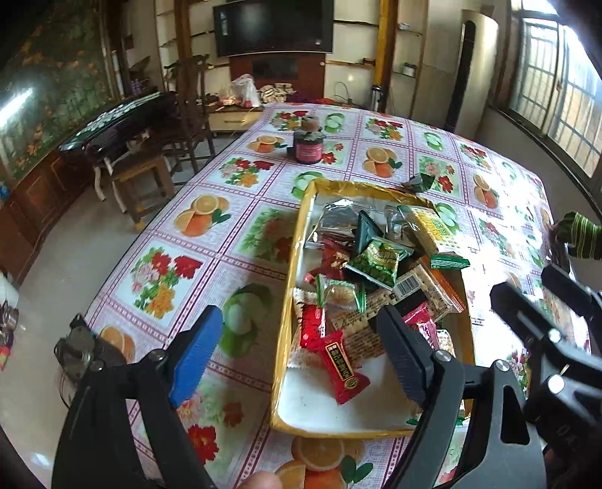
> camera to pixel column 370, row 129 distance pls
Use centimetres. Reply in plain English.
Roughly 45.9 centimeters from the viewpoint.
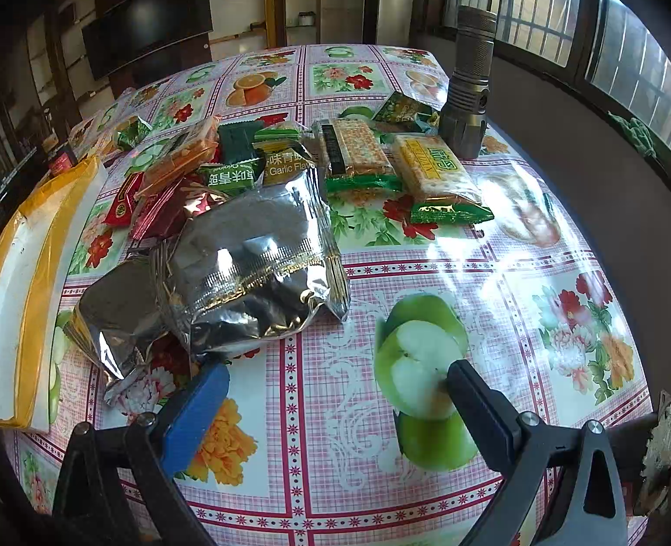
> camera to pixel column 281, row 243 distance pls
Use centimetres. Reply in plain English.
Roughly 9.9 centimeters from the viewpoint.
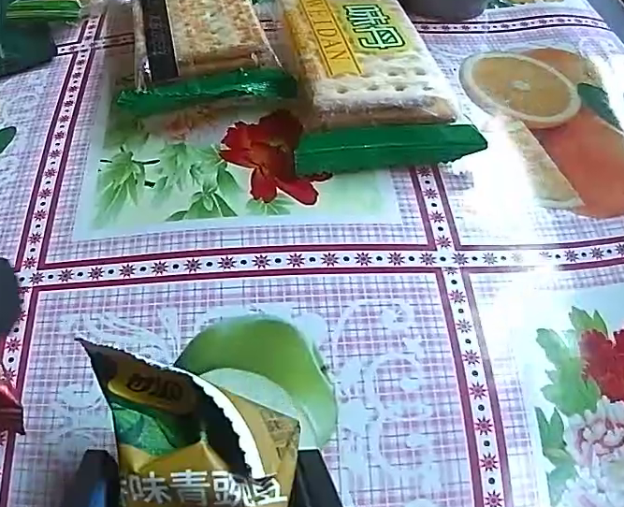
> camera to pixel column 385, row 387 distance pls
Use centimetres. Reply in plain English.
Roughly 13.6 centimeters from the viewpoint.
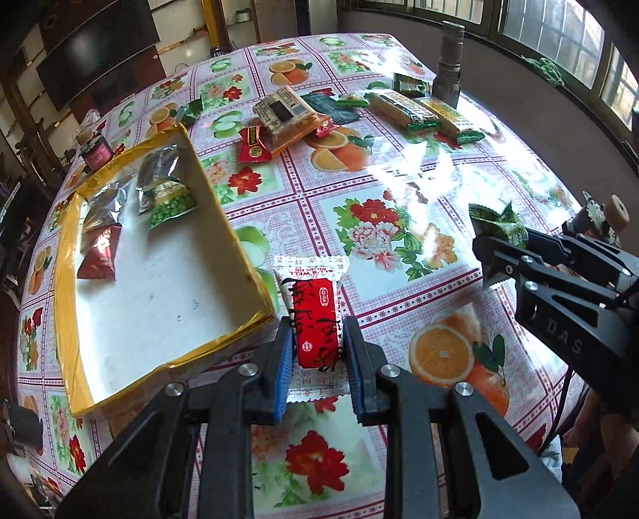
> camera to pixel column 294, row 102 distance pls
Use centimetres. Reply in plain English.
Roughly 23.7 centimeters from the viewpoint.
